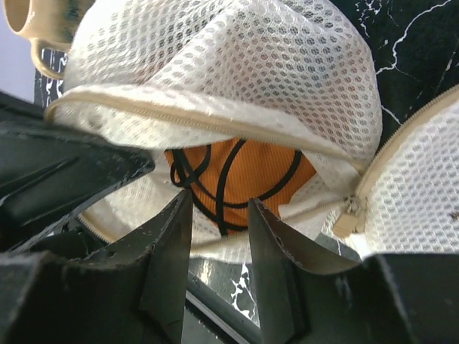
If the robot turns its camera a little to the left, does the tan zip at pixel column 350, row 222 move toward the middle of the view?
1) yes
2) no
2) no

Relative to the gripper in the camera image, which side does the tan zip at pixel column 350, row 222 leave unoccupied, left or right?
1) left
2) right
1) left

